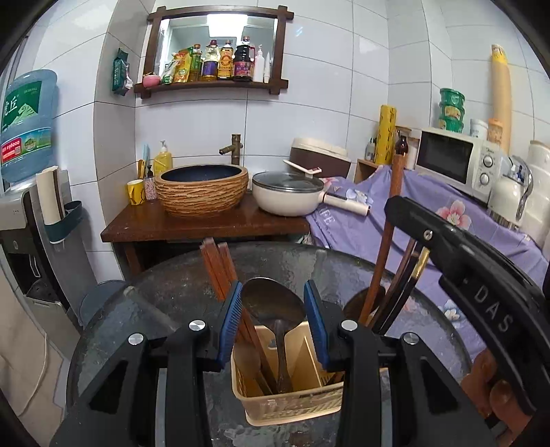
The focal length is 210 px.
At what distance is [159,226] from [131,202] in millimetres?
332

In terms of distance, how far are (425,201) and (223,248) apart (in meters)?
0.889

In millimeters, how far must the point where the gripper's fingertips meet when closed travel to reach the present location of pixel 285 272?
380

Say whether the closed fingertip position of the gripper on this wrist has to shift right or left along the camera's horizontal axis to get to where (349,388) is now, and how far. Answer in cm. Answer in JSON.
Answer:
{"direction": "right", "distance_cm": 2.5}

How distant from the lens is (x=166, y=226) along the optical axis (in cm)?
67.1

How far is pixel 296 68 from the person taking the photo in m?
0.869

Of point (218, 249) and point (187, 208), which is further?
point (187, 208)

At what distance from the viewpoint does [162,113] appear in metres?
0.832

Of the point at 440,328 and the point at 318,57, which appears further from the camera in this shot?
the point at 318,57

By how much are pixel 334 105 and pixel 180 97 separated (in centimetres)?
83.5

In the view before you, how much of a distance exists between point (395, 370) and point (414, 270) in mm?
125

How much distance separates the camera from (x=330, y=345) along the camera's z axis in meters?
0.075

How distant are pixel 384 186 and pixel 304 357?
96.2cm

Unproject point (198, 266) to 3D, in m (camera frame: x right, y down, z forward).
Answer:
(-0.189, 0.088, 0.494)

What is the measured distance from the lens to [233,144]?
92.0 centimetres

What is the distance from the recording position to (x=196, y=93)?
2.725 feet

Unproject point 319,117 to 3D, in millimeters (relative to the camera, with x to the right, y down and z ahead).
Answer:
(250, -631, 1029)

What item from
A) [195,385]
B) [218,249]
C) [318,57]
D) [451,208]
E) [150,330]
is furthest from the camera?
[318,57]

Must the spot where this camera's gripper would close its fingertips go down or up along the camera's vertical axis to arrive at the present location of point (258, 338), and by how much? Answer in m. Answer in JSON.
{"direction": "down", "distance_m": 0.062}

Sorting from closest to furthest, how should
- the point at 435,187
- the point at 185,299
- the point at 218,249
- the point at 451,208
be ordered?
the point at 218,249, the point at 185,299, the point at 451,208, the point at 435,187

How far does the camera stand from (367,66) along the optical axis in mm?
911

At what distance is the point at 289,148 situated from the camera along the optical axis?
107.8 centimetres

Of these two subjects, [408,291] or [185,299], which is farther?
[185,299]

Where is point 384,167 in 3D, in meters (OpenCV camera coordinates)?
(0.577, -0.334, 0.960)

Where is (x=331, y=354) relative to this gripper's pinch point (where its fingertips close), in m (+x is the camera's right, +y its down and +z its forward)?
(0.022, 0.013, -0.061)

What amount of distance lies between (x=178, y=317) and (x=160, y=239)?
396 mm

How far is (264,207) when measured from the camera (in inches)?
30.68
